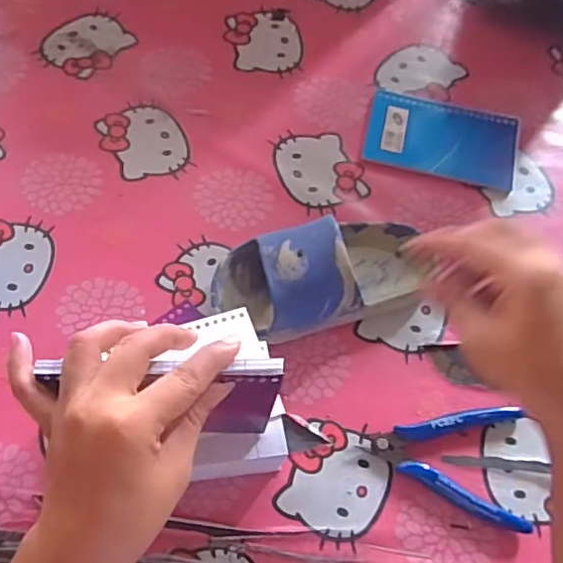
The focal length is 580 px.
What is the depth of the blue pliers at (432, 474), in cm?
40.7
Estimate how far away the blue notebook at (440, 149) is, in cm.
52.6
